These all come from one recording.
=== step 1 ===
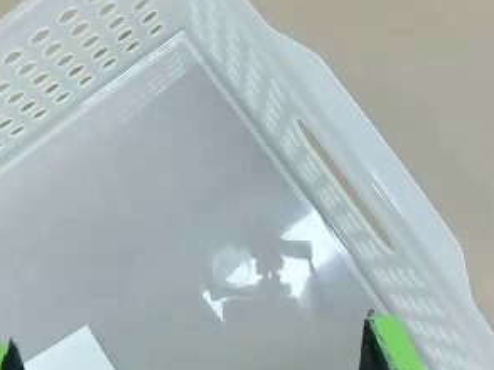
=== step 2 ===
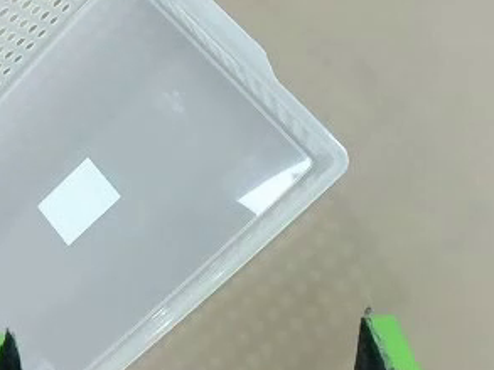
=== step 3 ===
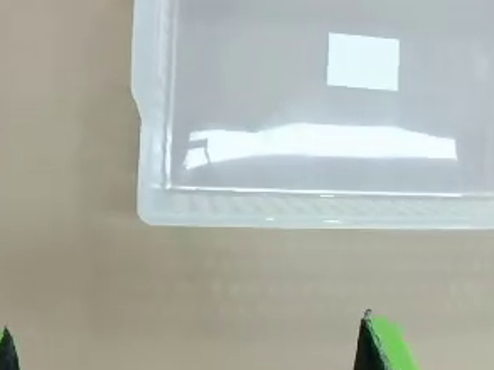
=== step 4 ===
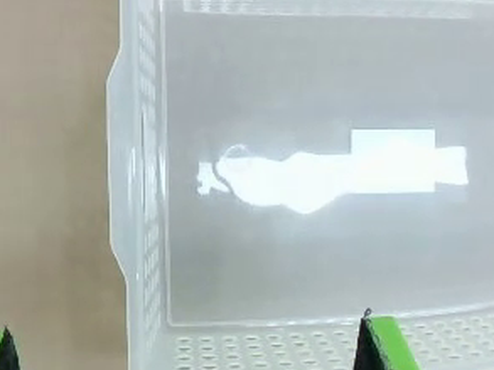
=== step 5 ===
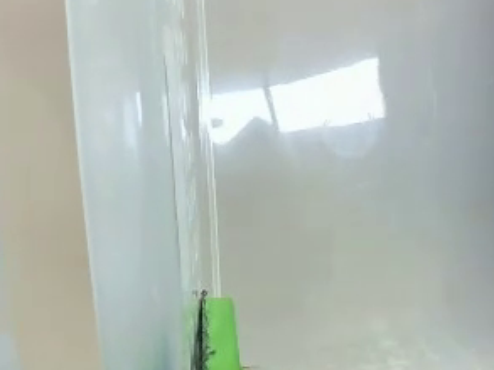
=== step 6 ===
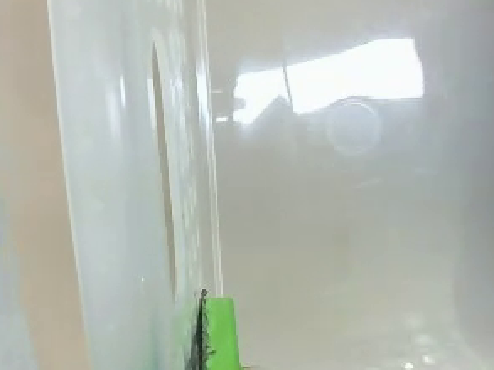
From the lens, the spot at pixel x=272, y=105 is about 21.6 cm away.
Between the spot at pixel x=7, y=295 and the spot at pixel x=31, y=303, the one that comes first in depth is the spot at pixel x=31, y=303.
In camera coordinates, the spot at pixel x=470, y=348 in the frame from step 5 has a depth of 23.5 cm.
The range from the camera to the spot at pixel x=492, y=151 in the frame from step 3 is 41.9 cm.
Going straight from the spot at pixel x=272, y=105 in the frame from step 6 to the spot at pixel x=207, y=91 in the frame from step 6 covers 2.3 cm.
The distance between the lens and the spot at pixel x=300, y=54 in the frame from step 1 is 18.2 cm.
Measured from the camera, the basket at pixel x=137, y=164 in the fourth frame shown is 25.4 cm away.
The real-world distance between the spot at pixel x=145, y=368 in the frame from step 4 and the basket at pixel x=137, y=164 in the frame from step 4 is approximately 9.3 cm.
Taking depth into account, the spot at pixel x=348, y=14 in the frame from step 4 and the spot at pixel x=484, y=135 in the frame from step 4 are 10.7 cm apart.
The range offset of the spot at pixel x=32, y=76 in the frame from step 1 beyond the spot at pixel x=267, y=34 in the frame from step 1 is 3.2 cm.
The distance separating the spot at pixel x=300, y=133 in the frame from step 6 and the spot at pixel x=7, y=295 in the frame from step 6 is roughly 125.4 cm.
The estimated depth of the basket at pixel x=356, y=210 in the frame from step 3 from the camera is 35.8 cm.
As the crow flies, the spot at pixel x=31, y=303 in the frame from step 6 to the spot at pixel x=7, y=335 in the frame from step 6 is 120.1 cm.
